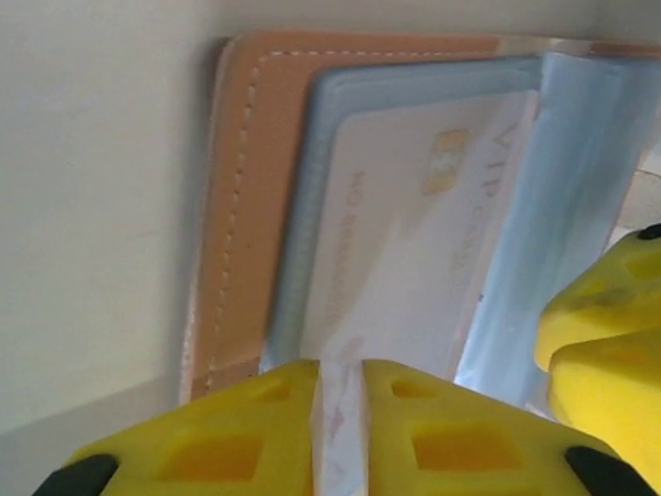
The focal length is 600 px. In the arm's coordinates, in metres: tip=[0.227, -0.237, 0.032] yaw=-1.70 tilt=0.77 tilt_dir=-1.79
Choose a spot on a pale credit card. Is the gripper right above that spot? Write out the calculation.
Pale credit card: pixel (407, 244)
Going straight down, the gripper lands at: (306, 360)
Gap right in the image ≈ 0.026 m
Gap up in the image ≈ 0.009 m
Image right, in the arm's axes = (cos(yaw), sin(yaw)) = (cos(-1.70), sin(-1.70)) = (-0.129, -0.992)
Image up, in the arm's axes = (-sin(yaw), cos(yaw)) = (0.992, -0.129)
Move = gap right × image right + gap up × image up = 0.026 × (-0.129, -0.992) + 0.009 × (0.992, -0.129) = (0.006, -0.027) m
Goal = tip + move = (0.227, -0.237) + (0.006, -0.027) = (0.233, -0.264) m
Distance to move = √(0.006² + (-0.027)²) = 0.028 m
Lined up (within 0.02 m)? 0.028 ≥ 0.02, so no
